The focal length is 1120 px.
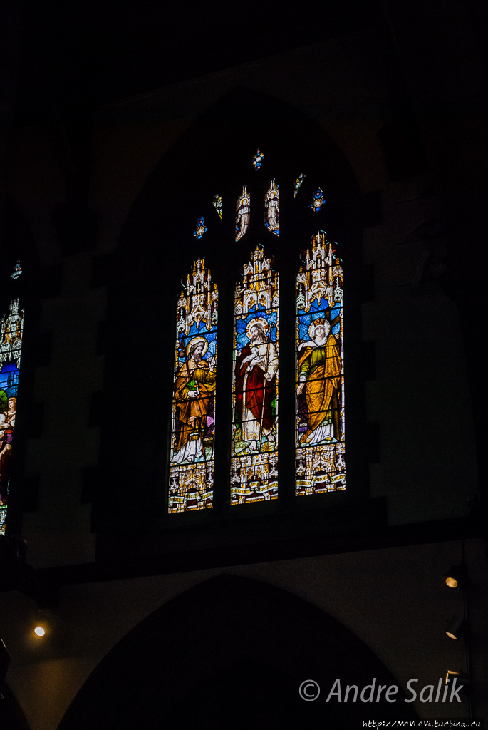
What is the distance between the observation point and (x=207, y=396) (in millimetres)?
8492

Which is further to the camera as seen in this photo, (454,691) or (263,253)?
(263,253)

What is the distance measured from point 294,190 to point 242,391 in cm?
177

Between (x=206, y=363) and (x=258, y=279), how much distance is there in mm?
788

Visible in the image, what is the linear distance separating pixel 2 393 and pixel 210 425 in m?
1.90

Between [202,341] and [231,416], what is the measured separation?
73 centimetres

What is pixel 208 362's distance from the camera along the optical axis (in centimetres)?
862

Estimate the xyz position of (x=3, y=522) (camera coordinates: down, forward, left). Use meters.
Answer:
(1.20, 8.49, 1.83)

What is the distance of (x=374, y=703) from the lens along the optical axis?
678 centimetres

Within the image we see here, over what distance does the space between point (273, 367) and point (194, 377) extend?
0.65 meters

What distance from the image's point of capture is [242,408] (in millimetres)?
8336

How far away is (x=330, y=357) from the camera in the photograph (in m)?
8.22

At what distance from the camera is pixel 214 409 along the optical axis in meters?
8.40

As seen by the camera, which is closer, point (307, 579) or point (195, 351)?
point (307, 579)

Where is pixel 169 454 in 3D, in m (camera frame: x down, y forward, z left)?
(0.67, 8.41, 0.56)

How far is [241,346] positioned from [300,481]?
127cm

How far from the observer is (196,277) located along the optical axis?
356 inches

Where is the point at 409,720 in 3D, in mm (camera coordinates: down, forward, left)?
(2097, 6586, -976)

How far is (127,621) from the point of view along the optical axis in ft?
24.7

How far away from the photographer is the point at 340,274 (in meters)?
8.48
